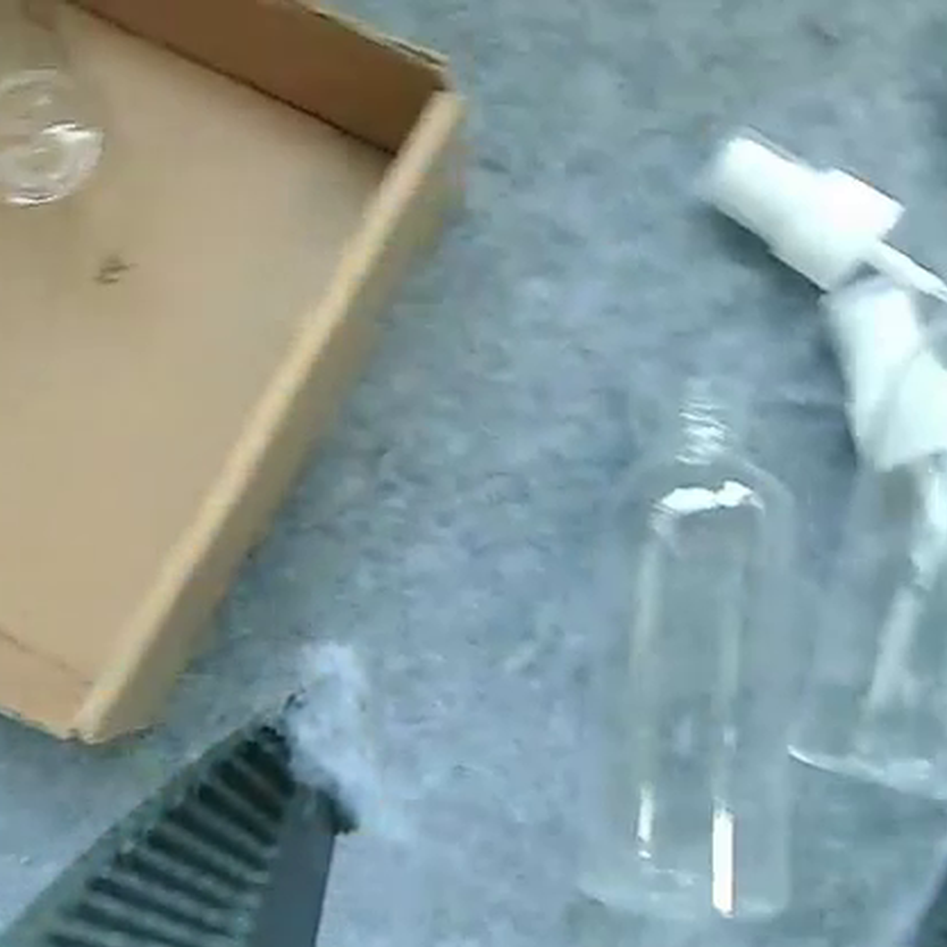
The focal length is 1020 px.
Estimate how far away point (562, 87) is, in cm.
26.0
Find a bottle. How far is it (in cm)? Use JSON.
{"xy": [689, 807], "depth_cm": 23.0}
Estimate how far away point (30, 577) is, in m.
0.255
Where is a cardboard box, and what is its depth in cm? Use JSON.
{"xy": [3, 432], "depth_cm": 26.2}
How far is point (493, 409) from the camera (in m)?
0.250
